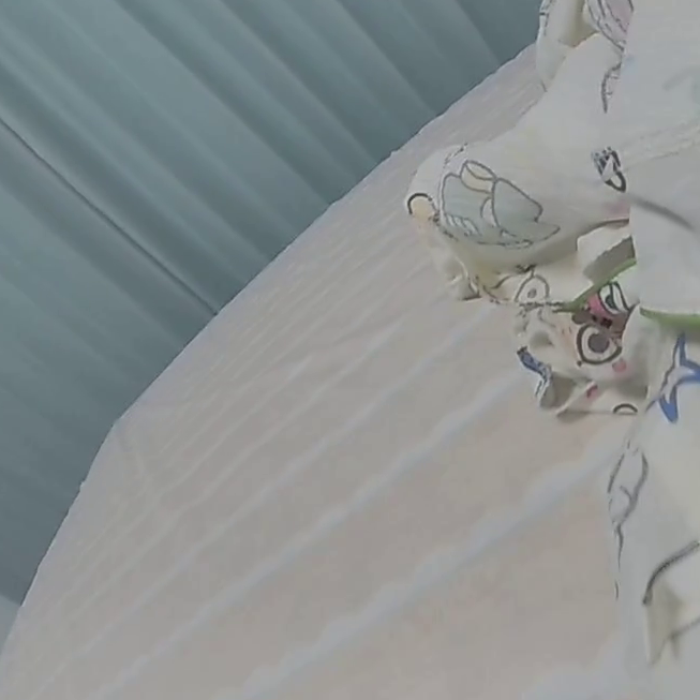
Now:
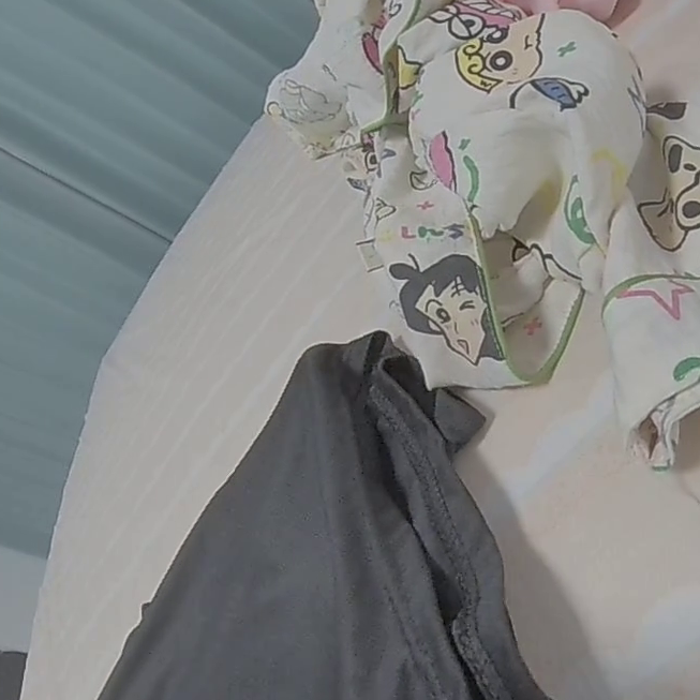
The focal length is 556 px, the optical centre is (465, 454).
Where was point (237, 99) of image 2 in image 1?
[321, 176]
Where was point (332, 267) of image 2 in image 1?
[457, 485]
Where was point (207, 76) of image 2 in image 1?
[289, 143]
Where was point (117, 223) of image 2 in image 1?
[160, 278]
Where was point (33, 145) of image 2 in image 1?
[92, 174]
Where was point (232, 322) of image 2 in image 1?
[271, 485]
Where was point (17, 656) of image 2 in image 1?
out of view
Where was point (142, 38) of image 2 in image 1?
[229, 87]
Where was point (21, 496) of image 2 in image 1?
[4, 534]
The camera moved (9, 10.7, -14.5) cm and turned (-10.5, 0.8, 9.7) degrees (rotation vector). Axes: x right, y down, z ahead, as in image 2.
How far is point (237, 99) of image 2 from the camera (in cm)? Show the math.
Same point in image 1: (321, 176)
Lens distortion: too large to triangulate
Depth by eye ≈ 128.2 cm
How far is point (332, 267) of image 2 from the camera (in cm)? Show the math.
Same point in image 1: (457, 485)
Lens distortion: too large to triangulate
Depth by eye ≈ 38.8 cm
